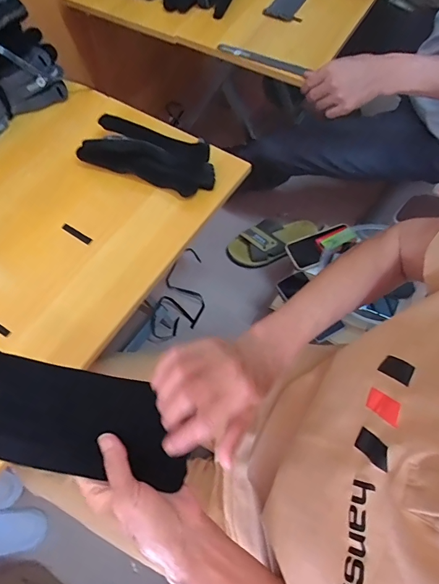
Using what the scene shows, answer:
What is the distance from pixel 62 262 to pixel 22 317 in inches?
3.54

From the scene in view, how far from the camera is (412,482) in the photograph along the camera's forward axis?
21.3cm

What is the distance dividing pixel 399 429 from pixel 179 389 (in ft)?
0.510

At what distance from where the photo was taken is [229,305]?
3.406 ft

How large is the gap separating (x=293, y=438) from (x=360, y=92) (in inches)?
22.11

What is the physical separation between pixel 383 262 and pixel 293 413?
18.3 centimetres

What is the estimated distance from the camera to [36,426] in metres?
0.318

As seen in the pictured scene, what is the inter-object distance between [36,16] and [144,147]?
56.1 centimetres

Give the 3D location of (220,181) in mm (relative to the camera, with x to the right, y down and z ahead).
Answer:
(1, -169, 576)

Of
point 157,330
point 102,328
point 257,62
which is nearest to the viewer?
point 102,328

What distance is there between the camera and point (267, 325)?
370 millimetres

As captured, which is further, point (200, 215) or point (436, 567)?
point (200, 215)

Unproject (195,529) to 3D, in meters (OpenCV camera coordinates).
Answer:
(-0.019, 0.185, 0.293)

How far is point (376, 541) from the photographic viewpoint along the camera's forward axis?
0.734 ft

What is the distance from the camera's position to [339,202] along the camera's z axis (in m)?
1.245

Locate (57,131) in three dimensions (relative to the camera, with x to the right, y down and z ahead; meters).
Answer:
(-0.266, -0.265, 0.621)

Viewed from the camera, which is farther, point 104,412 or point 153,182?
point 153,182

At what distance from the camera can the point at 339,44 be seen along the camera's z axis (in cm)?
99.5

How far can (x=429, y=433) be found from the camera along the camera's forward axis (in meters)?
0.216

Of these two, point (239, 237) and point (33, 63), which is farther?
point (239, 237)

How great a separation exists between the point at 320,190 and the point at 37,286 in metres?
0.956

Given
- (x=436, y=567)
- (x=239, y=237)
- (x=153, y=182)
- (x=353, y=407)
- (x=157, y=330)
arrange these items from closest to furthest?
(x=436, y=567)
(x=353, y=407)
(x=153, y=182)
(x=157, y=330)
(x=239, y=237)

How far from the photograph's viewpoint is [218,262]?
1096 millimetres
